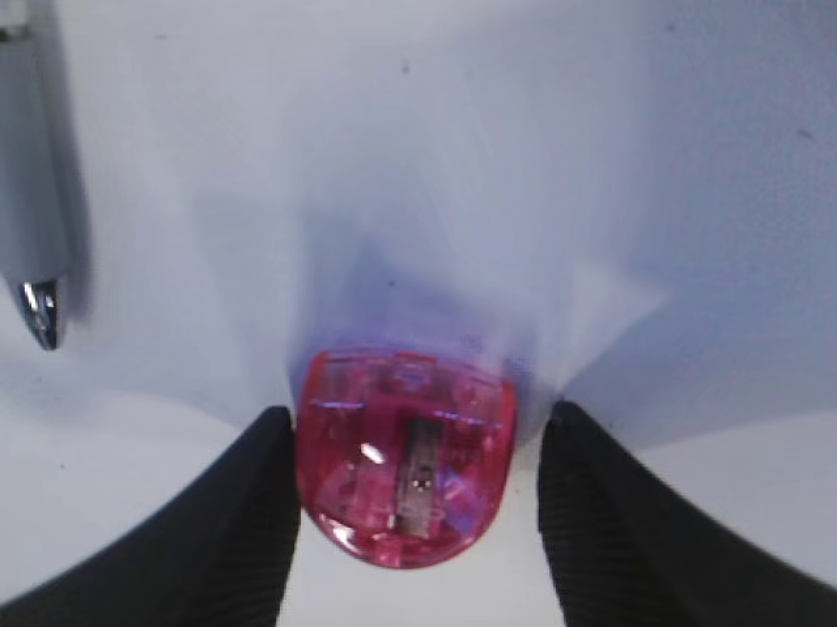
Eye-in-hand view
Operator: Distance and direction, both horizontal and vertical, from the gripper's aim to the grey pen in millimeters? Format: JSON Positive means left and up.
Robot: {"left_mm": 60, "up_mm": 41}
